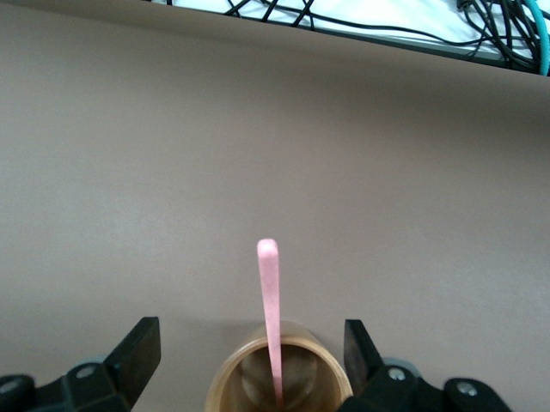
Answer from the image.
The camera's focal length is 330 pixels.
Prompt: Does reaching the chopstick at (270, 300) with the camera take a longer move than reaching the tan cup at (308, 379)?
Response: no

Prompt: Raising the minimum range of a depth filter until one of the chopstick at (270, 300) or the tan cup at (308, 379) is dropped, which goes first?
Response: the chopstick

